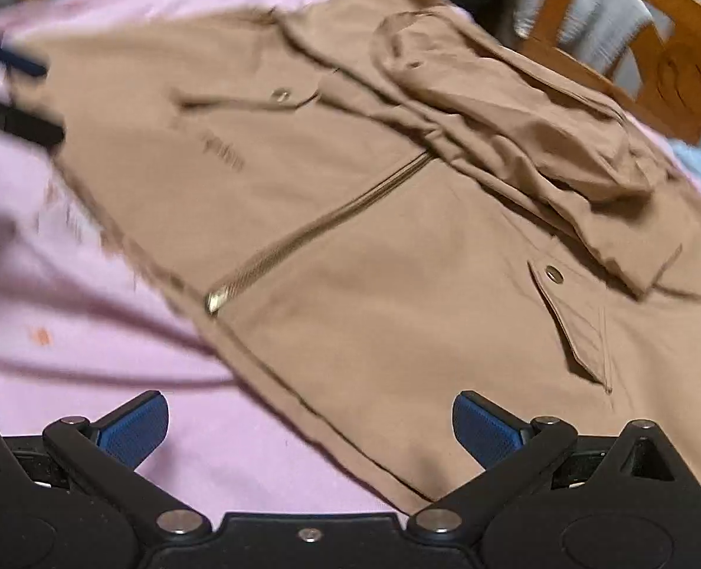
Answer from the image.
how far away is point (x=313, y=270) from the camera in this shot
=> 216 millimeters.
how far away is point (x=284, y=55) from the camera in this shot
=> 378 millimeters.
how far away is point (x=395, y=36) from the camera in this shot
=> 419 millimeters.
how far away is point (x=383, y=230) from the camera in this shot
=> 252 millimeters.
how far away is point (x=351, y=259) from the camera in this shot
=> 229 millimeters.
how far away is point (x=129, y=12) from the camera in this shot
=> 367 millimeters.
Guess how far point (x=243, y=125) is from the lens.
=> 288 millimeters.
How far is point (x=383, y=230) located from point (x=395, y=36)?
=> 290 millimeters.
